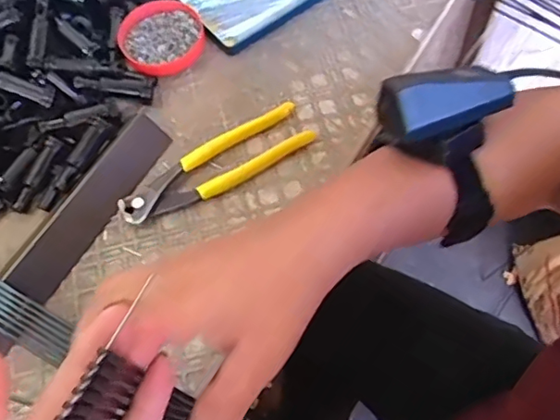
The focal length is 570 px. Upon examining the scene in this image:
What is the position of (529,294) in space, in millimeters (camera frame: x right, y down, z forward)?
(525, 178, 1186)

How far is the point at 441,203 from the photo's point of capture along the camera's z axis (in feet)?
1.01

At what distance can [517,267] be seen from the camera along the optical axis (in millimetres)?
1233

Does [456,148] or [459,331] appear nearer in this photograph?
[456,148]

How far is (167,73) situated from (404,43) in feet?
0.72

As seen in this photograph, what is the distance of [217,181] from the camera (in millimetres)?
460

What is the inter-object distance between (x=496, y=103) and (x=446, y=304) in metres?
0.35

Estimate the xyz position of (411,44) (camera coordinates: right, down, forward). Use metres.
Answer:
(0.121, -0.152, 0.520)

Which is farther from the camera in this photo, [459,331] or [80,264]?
[459,331]

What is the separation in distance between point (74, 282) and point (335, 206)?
0.813ft

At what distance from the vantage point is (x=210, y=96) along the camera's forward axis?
0.51 metres

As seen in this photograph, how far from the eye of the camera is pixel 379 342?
620 millimetres

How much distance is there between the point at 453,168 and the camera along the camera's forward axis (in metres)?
0.31

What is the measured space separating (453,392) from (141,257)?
14.11 inches

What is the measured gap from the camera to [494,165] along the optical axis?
0.32 m

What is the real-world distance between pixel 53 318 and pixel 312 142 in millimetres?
244

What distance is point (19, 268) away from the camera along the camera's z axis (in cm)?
43.2

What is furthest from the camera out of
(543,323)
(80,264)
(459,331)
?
(543,323)

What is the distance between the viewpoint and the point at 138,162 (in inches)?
18.79

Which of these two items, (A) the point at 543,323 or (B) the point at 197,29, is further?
(A) the point at 543,323

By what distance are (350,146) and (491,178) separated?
0.17 metres

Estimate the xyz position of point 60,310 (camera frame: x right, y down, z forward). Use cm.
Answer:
(-16.6, 7.6, 43.1)

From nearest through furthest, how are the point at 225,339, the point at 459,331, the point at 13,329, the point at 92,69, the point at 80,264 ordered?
the point at 225,339, the point at 13,329, the point at 80,264, the point at 92,69, the point at 459,331
